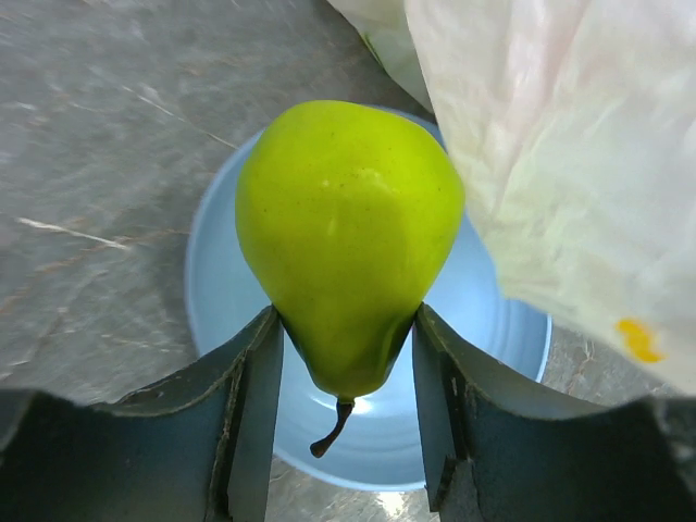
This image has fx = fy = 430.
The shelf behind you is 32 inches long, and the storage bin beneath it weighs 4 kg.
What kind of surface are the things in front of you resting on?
They are on a grey, marble-look surface with pale and brownish veins.

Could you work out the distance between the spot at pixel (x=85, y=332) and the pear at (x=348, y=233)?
14.8 centimetres

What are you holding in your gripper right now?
I am holding a green pear with its stem pointing down toward the bottom of the view.

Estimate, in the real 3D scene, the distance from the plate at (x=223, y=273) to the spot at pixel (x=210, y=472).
14.0 centimetres

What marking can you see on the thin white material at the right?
A small yellow-orange spot

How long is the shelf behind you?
32 inches

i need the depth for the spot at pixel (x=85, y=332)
19.2 centimetres

